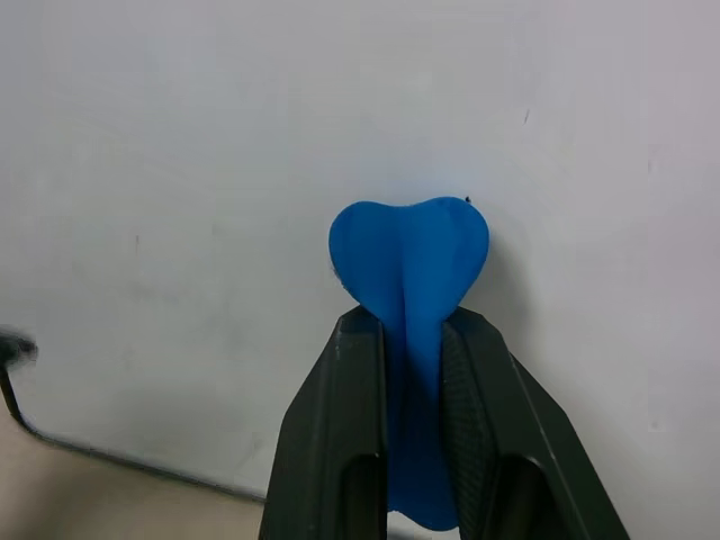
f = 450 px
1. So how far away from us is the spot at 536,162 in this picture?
Maybe 9.1 cm.
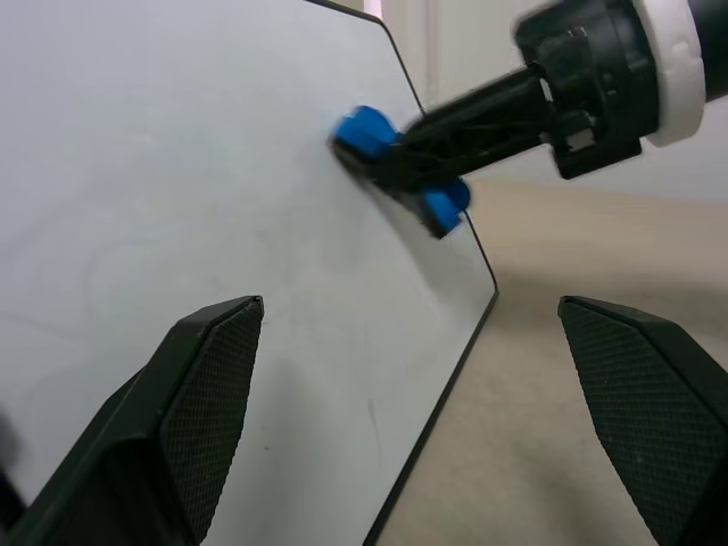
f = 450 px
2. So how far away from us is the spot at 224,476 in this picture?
Maybe 8.1 cm.
